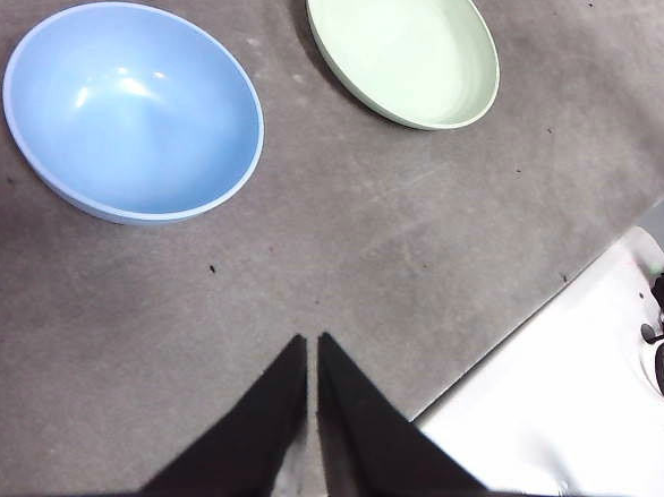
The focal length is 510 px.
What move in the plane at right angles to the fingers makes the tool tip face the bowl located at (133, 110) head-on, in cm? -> For the TCP to aim directly at the bowl, the required in-plane correction is 11.7cm to the left and 2.5cm up.
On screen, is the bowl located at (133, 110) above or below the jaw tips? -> In the photo, the bowl located at (133, 110) is above the jaw tips.
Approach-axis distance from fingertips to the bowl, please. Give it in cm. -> In the pointing direction, the distance still to close between the jaws and the bowl is 23.1cm.
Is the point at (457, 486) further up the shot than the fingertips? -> No.
